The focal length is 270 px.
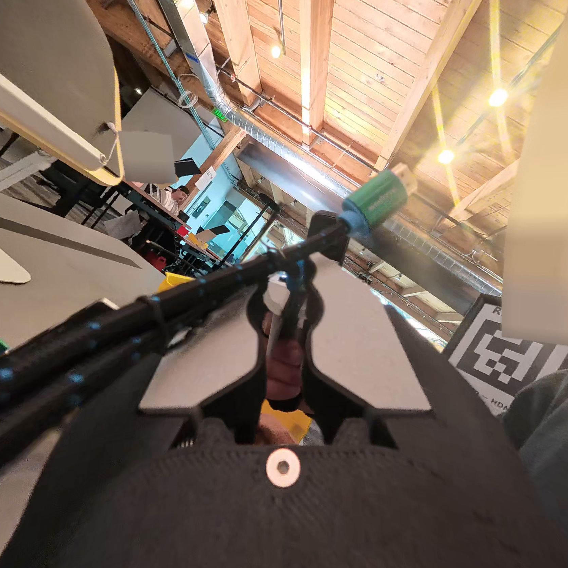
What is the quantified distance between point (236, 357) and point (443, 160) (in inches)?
146.36

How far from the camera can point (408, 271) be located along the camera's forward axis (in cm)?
435.1

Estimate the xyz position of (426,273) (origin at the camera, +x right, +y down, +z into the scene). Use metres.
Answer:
(2.238, -0.162, 4.238)

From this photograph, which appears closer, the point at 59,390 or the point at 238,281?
the point at 59,390

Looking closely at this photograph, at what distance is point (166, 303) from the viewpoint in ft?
0.236

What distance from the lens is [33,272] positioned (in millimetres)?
367

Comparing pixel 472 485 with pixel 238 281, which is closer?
pixel 472 485

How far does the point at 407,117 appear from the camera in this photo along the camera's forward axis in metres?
2.731

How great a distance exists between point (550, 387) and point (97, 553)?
48.1 cm

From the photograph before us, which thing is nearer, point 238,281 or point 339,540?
point 339,540

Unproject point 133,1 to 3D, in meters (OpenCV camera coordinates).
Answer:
(-2.042, -3.858, 3.670)

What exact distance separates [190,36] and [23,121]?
4129mm

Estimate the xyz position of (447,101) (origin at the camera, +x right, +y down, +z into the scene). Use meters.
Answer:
(1.671, -1.860, 2.726)

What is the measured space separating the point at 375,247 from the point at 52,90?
14.959 ft

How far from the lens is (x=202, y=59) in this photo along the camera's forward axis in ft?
11.462

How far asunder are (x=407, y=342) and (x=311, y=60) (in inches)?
147.73

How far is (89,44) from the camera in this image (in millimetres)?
371

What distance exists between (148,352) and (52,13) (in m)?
0.469

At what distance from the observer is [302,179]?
15.479ft

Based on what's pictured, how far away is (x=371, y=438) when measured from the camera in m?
0.064

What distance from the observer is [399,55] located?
8.633 ft
